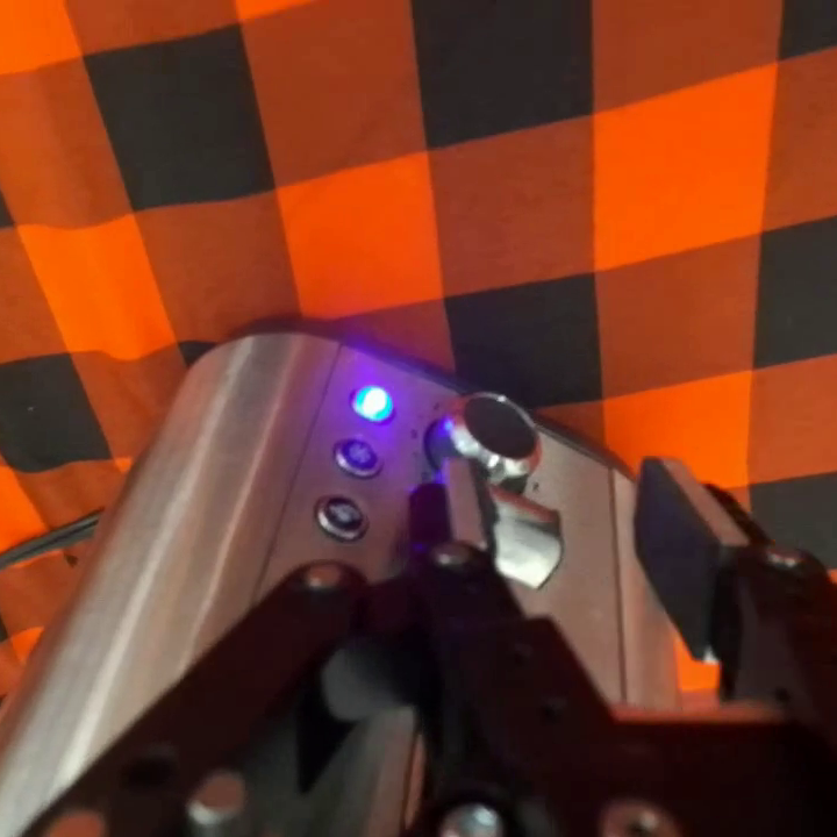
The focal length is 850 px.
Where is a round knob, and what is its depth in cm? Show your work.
Position in the image: (483, 431)
Opposite edges: (441, 420), (541, 454)
Apparent span = sqrt((541 - 441)^2 + (454 - 420)^2) = 106 px
Physical span ≈ 2.5 cm
Distance = focal length * physical span / apparent span = 850 * 2.5 / 106 = 20.0 cm
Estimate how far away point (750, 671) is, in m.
0.11
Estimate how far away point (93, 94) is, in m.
0.22
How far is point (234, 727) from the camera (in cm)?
9.3
